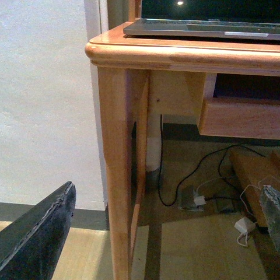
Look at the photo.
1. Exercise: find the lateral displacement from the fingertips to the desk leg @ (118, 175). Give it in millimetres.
left: 55 mm
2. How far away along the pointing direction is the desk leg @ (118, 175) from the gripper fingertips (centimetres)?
22.5 cm
